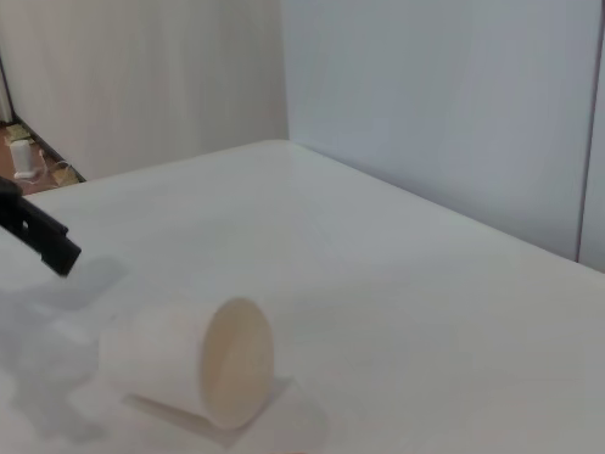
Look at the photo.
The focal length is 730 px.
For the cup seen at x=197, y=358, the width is 2.3 in.
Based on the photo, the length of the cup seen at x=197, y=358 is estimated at 4.0 in.
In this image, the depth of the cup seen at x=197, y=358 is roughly 15.6 in.
